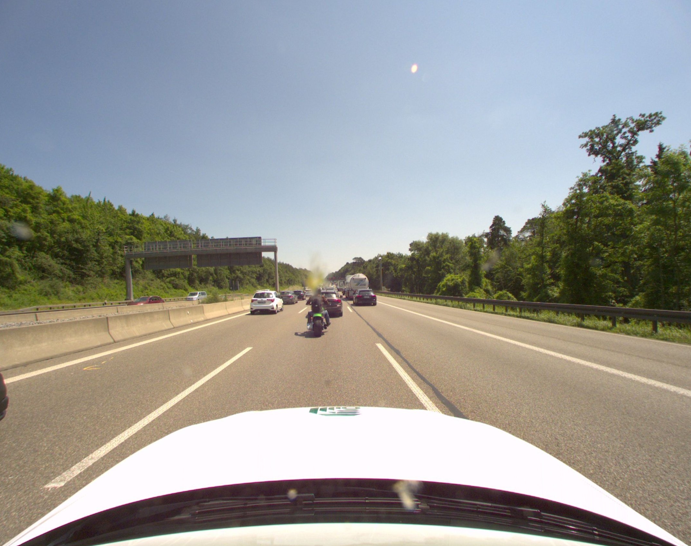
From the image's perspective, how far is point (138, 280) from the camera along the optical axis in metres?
55.1

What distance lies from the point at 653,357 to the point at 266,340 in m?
9.21

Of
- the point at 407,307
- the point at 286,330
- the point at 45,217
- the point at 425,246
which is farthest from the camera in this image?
the point at 425,246

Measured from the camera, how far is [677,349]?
755 centimetres

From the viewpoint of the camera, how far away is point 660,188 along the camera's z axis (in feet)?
61.0

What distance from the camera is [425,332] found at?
10685mm

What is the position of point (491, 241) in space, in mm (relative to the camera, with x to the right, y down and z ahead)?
(35764, -7457, 79899)

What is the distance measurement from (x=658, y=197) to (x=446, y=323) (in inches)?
569

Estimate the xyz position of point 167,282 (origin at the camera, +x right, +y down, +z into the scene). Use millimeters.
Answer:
(-37448, 1939, 64088)

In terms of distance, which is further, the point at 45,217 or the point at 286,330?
the point at 45,217

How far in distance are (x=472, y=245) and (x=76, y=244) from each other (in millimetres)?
56195

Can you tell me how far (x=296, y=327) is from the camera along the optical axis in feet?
41.6

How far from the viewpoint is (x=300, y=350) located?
25.3 ft

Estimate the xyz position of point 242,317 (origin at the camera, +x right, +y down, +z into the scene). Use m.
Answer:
(-6.00, 2.57, 17.73)

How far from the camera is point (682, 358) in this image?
6636mm

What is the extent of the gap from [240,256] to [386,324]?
3617cm

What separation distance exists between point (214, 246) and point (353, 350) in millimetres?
42096

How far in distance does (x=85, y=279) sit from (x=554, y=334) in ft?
185

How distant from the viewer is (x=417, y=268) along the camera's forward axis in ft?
257

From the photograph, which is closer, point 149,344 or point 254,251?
point 149,344

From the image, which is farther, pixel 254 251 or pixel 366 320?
pixel 254 251

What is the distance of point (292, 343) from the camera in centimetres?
882

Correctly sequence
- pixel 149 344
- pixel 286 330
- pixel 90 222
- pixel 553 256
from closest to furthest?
pixel 149 344 < pixel 286 330 < pixel 553 256 < pixel 90 222
